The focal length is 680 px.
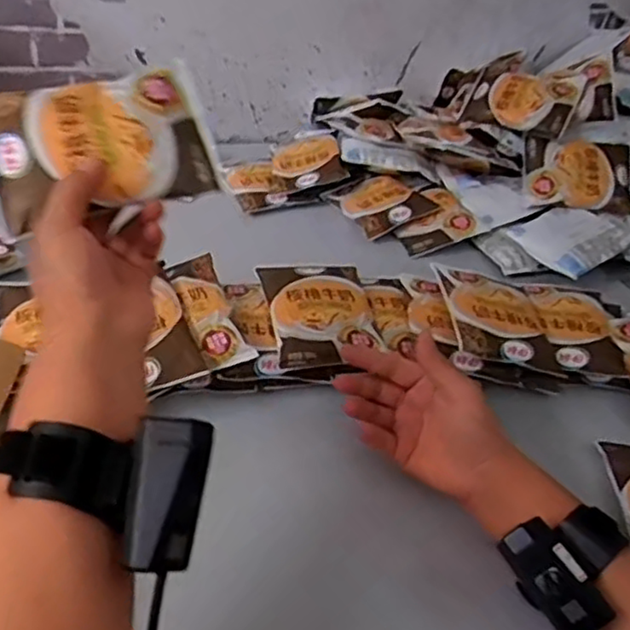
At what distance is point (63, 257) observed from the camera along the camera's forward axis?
0.35m

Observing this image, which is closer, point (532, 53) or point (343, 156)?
point (343, 156)

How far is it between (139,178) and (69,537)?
0.21 m

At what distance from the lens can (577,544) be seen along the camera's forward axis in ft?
1.43

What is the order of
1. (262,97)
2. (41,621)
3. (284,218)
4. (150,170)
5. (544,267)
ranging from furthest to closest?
(262,97) → (284,218) → (544,267) → (150,170) → (41,621)

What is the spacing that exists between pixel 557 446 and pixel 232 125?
67.2 centimetres

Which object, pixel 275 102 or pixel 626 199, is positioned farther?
pixel 275 102

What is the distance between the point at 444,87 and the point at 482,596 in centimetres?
77.8

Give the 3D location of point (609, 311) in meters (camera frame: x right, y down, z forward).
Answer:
(0.299, -0.003, 0.710)

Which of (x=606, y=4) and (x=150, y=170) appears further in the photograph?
(x=606, y=4)

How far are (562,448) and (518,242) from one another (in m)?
0.27

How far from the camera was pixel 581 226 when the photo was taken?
0.79 meters

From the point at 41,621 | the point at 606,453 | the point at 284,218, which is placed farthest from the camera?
the point at 284,218

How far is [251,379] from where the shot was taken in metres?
0.57

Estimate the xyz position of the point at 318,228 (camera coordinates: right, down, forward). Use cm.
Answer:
(0.4, -10.8, 85.2)

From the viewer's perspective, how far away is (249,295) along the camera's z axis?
64.0 cm

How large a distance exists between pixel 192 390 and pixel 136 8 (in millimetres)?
578

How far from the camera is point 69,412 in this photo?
1.045ft

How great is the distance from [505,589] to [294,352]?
243 mm

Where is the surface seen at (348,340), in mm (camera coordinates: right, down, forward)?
(28, 22, 588)

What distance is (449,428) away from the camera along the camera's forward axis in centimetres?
49.0

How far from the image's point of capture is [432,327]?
0.62m

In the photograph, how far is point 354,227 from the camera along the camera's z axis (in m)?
0.84
